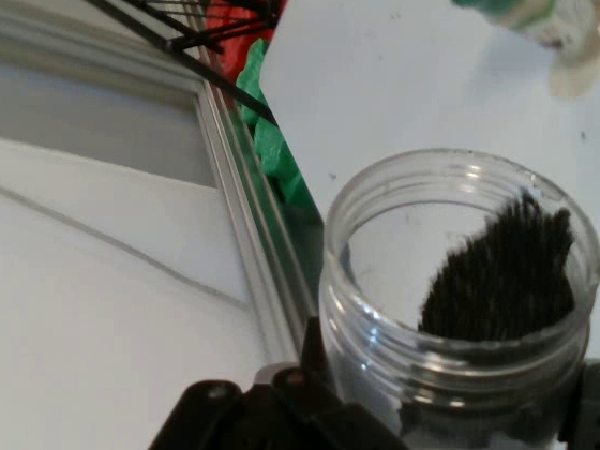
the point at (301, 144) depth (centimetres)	74
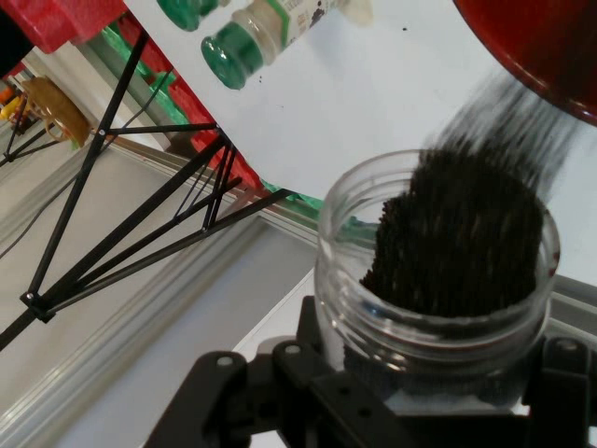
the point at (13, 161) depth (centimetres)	288
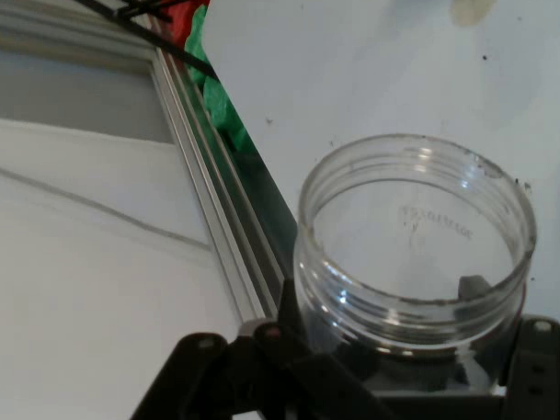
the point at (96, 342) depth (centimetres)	61
